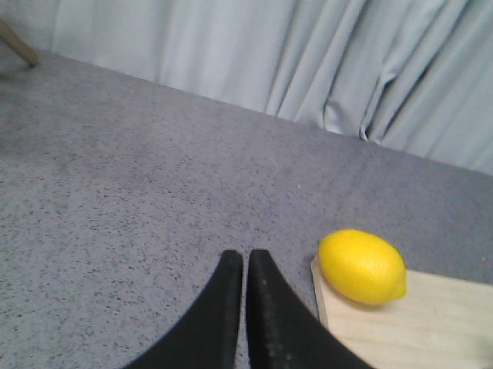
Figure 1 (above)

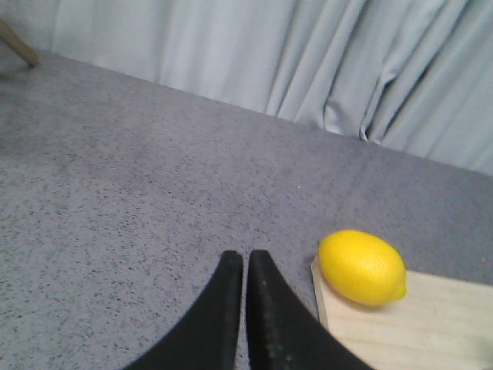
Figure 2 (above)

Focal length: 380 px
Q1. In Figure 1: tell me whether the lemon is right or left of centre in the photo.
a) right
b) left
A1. a

